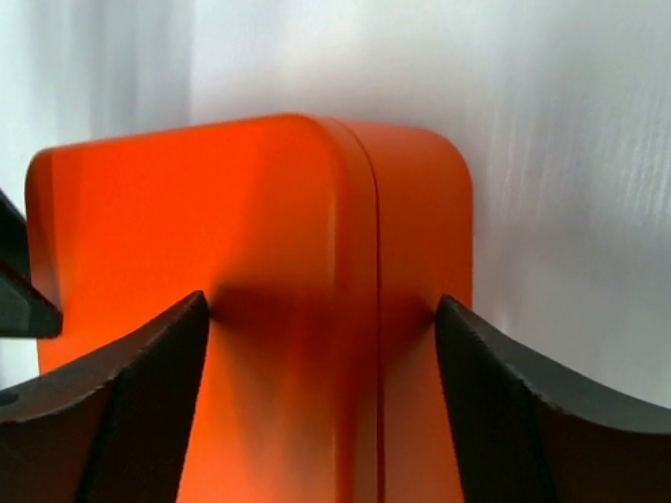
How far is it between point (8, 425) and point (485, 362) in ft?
0.265

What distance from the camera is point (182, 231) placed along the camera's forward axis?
15.5cm

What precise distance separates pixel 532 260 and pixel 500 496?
0.256ft

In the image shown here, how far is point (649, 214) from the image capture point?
0.135m

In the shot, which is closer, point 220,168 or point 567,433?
point 567,433

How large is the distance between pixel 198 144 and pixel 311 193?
1.78 inches

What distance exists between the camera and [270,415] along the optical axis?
136 millimetres

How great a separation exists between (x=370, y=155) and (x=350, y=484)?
3.01 inches

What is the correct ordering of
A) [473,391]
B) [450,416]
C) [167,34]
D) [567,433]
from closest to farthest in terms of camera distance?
[567,433], [473,391], [450,416], [167,34]

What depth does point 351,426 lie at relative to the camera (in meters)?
0.122

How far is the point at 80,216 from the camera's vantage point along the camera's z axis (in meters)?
0.195

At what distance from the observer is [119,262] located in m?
0.179

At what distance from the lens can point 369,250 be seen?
0.397 feet

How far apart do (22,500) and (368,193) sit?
0.278 feet

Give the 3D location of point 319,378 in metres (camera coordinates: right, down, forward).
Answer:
(-0.004, 0.030, 0.124)

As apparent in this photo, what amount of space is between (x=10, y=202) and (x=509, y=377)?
0.238 metres

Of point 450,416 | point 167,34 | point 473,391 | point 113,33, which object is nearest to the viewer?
point 473,391

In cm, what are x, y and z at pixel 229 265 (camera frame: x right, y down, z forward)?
(-2.8, 0.4, 14.2)

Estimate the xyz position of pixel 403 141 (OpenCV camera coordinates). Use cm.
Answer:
(1.8, -3.0, 14.3)

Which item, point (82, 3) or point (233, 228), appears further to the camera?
point (82, 3)

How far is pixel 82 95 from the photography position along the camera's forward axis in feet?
1.030

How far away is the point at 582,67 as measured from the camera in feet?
0.463
